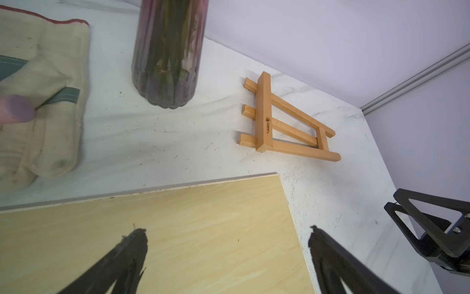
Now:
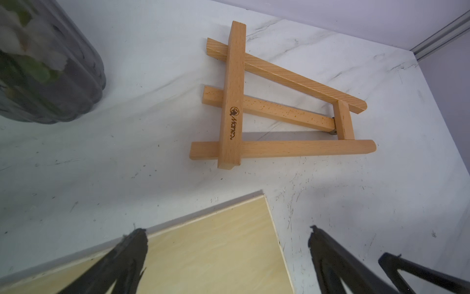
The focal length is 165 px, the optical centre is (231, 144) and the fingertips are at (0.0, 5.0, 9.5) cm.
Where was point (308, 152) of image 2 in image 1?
[303, 153]
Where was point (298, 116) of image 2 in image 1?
[296, 132]
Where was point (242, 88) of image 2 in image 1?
[270, 108]
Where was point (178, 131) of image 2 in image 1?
[229, 128]
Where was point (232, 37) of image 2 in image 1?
[264, 80]
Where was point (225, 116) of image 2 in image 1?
[263, 121]
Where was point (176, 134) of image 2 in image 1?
[228, 129]
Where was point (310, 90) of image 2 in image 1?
[303, 118]
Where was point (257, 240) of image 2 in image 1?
[276, 198]
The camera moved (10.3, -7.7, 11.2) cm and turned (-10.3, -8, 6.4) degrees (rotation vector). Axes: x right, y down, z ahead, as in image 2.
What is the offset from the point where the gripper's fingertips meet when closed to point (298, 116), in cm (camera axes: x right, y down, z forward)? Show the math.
Match in image 1: (296, 132)
Lens distortion: small
With the camera's turn undone = (296, 132) rotated by (10.3, 8, -6.4) degrees = (324, 90)
Shift in x = 324 - 298 = 26 px
Pixels from centre = 324 - 231 = 93 px
Depth = (focal length * move right - pixels from centre * move ahead) / shift = (165 * 10.3 - 93 * 11.2) / 26 = (1699.5 - 1041.6) / 26 = 657.9 / 26 = 25.3 cm
Right of the camera ≈ 10.2 cm
Down from the camera ≈ -4.2 cm
From the fingertips = (right, down, depth) - fingertips = (10.2, -4.2, 25.3) - (0.0, 5.0, 9.5) = (10.2, -9.2, 15.8) cm
Between the fingers? no
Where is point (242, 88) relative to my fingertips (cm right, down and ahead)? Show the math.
Match in image 1: (270, 108)
Lens distortion: small
With the camera's turn undone = (270, 108) rotated by (10.3, 8, -6.4) degrees = (292, 67)
Shift in x = 292 - 242 = 50 px
Pixels from centre = 292 - 231 = 61 px
Depth = (focal length * move right - pixels from centre * move ahead) / shift = (165 * 10.3 - 61 * 11.2) / 50 = (1699.5 - 683.2) / 50 = 1016.3 / 50 = 20.3 cm
Right of the camera ≈ 1.3 cm
Down from the camera ≈ -6.5 cm
From the fingertips = (right, down, depth) - fingertips = (1.3, -6.5, 20.3) - (0.0, 5.0, 9.5) = (1.3, -11.5, 10.8) cm
Between the fingers? no
